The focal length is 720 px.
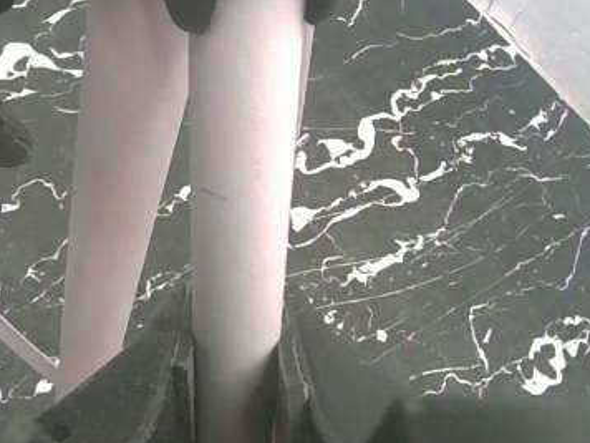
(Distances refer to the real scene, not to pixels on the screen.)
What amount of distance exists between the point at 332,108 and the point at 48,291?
8.49 inches

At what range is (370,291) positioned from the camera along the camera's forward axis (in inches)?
15.76

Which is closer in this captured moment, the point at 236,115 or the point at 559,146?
the point at 236,115

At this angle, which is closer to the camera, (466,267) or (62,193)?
(62,193)

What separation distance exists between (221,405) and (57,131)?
31.4 cm

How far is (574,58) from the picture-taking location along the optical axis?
53.1cm

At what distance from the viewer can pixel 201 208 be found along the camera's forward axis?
0.098 m

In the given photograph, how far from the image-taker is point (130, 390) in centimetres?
8.6

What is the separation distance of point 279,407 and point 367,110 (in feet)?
1.259

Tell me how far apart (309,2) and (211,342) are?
5.2 cm

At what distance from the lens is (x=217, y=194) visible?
95 millimetres

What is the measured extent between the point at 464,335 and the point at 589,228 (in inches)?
5.35

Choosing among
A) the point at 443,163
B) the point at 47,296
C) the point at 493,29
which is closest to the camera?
the point at 47,296

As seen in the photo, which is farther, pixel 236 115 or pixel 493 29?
pixel 493 29

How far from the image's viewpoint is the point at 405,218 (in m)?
0.435

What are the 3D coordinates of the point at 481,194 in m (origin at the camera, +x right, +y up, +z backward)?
(0.117, 0.017, -0.464)

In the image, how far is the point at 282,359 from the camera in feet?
0.327

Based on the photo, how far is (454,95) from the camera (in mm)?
509

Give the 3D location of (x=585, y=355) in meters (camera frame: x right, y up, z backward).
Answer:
(0.166, -0.077, -0.423)

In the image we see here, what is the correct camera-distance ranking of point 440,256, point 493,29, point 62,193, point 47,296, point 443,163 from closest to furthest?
point 47,296, point 62,193, point 440,256, point 443,163, point 493,29

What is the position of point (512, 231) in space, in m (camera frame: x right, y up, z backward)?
(0.135, -0.006, -0.457)

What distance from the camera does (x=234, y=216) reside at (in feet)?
0.316

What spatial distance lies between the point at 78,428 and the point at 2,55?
382mm
